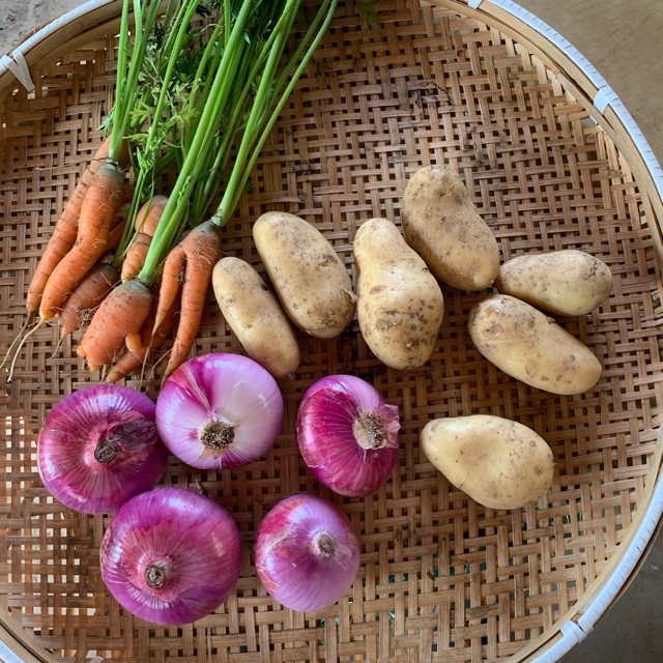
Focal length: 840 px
### Tell me the distance from the viewpoint to the potato at x=396, y=296.
19.0 inches.

### how far between the orange carrot at x=63, y=231 and the red onion at x=171, y=555
8.6 inches.

### Is the red onion at x=171, y=555 located more distant from the camera compared to point x=256, y=8?
Nope.

### How far away from the viewer does the orange carrot at x=63, y=231 sit?
21.0 inches.

